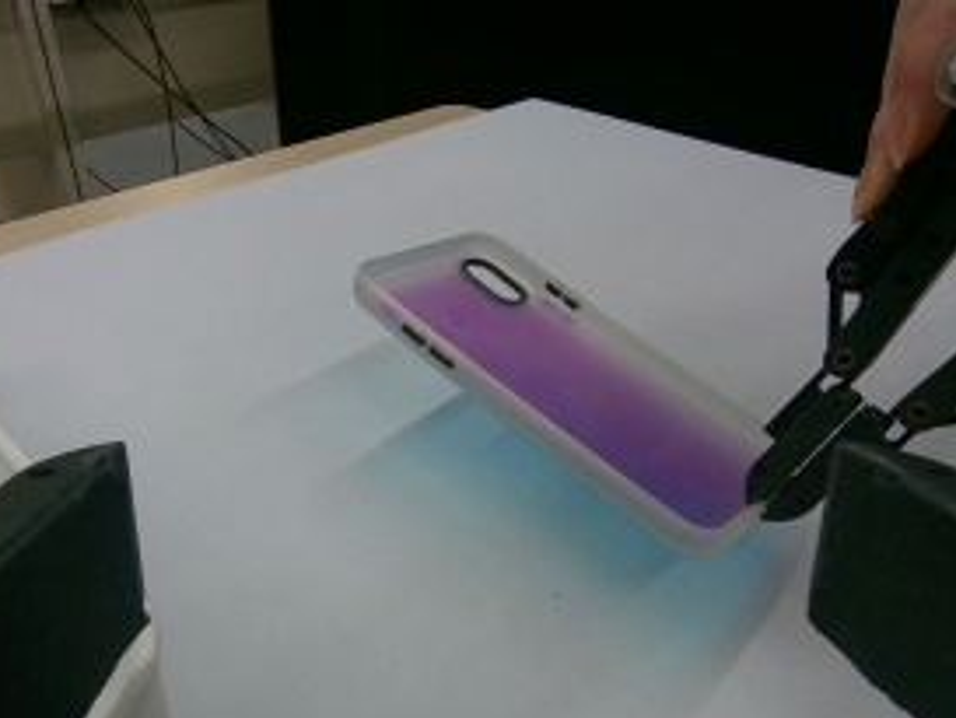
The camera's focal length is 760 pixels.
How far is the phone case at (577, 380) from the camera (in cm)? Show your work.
Physical span ≈ 14.7 cm
Edge pixels: (405, 252), (758, 516)
Apparent span = √((758 − 405)² + (516 − 252)²) = 441 px
Depth = focal length × physical span / apparent span = 760 × 14.7 / 441 = 25.3 cm
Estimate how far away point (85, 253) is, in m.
0.413
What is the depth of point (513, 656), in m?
0.210
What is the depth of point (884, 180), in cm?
18.1
